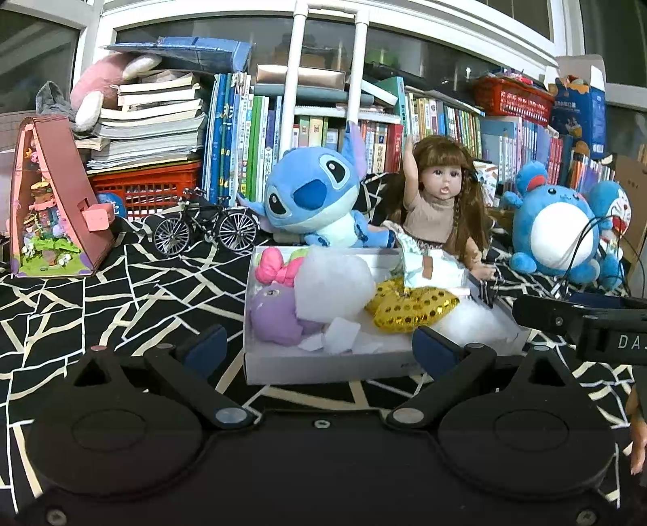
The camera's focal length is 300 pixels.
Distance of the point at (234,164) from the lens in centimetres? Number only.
47.5
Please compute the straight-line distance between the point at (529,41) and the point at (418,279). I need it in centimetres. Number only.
86.7
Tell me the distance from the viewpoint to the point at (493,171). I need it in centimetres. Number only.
56.0
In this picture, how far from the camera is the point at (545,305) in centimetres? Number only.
12.6
